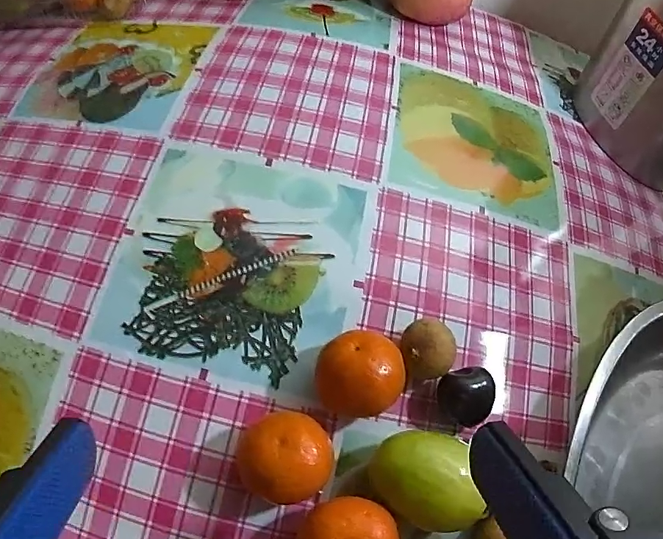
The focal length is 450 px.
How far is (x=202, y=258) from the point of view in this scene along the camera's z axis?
215 mm

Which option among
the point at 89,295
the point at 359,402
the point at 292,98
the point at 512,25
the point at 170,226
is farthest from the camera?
the point at 512,25

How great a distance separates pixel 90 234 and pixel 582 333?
0.908 ft

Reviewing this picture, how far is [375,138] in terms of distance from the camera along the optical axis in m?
0.264

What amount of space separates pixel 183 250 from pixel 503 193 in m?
0.189

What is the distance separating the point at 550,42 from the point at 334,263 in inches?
13.58

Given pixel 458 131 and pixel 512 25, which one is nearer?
pixel 458 131

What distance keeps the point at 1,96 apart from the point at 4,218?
0.376 feet

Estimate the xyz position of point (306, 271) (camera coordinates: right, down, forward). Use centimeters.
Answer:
(-1.2, 0.1, 22.0)

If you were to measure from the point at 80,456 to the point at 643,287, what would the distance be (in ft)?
1.051

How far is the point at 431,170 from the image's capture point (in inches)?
10.24

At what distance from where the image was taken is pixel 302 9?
1.072 feet

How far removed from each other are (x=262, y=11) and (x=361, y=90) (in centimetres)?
12.2

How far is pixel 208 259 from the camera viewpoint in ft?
0.706

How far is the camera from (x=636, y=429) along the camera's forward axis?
8.24 inches

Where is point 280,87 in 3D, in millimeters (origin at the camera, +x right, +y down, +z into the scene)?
(-30, -117, 272)

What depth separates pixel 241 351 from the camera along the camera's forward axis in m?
0.198

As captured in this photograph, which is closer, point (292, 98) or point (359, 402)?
point (359, 402)

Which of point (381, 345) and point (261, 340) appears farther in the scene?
point (261, 340)

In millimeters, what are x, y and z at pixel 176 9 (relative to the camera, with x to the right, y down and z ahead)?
(-120, -216, 311)

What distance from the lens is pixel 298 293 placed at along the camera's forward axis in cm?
21.4

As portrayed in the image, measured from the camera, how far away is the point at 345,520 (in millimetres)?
145

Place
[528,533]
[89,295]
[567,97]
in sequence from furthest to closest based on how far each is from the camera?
[567,97]
[89,295]
[528,533]
